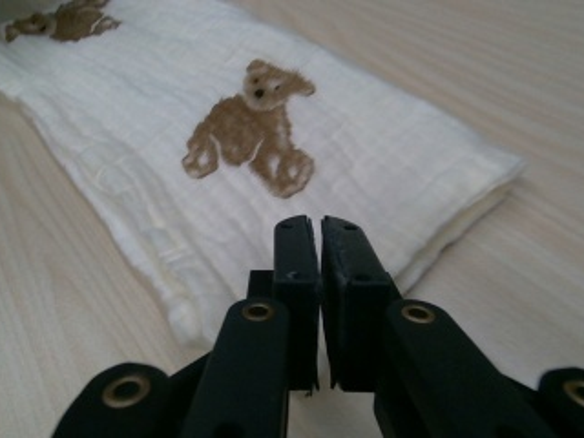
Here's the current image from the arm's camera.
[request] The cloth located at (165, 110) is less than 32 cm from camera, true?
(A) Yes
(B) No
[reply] (A) Yes
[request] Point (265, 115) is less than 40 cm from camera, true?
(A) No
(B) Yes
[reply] (B) Yes
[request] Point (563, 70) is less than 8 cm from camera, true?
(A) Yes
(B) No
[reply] (B) No
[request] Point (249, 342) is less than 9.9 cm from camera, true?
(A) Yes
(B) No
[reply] (A) Yes
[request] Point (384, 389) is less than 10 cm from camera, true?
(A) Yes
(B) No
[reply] (A) Yes
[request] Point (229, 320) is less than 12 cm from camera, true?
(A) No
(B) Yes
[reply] (B) Yes
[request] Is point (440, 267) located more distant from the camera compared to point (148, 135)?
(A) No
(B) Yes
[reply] (A) No
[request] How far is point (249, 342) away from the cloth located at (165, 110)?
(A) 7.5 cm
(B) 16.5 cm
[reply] (B) 16.5 cm
